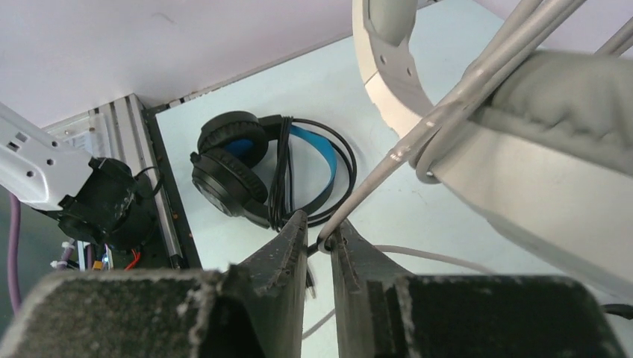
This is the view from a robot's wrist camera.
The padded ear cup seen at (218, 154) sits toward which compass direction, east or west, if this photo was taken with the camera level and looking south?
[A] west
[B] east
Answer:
B
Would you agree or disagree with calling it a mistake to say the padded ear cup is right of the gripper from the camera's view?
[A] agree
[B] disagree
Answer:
A
